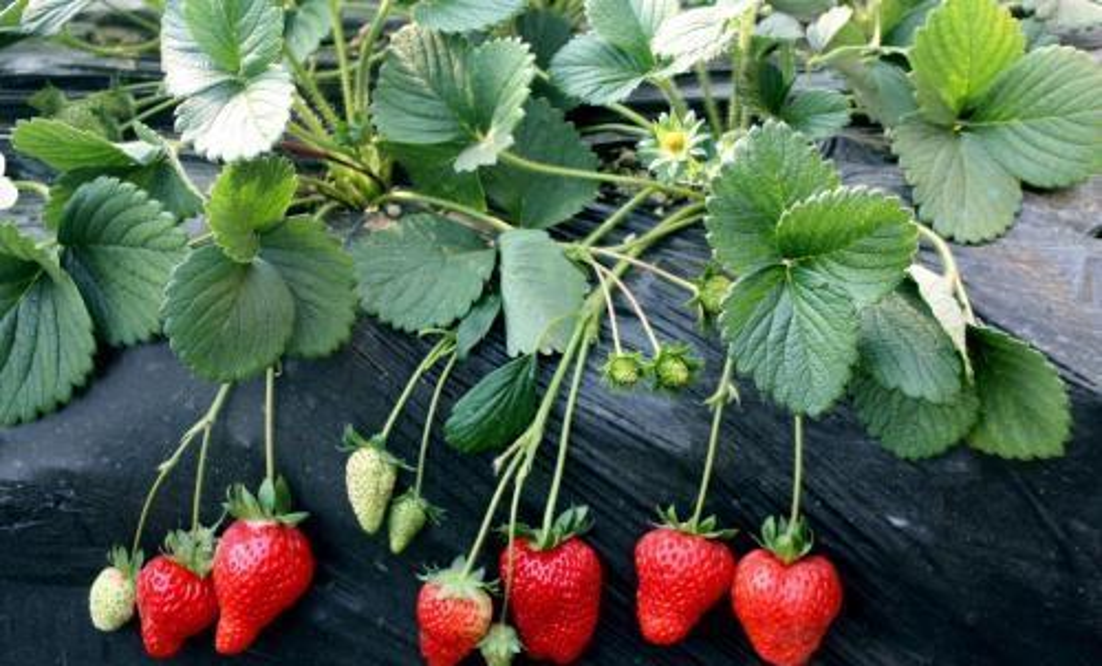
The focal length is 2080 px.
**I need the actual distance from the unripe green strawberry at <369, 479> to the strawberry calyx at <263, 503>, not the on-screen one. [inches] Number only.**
1.6

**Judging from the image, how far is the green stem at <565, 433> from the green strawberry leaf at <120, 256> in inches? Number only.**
6.2

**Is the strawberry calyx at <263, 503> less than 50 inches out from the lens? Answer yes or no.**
Yes.

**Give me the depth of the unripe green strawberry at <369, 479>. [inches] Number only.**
26.4

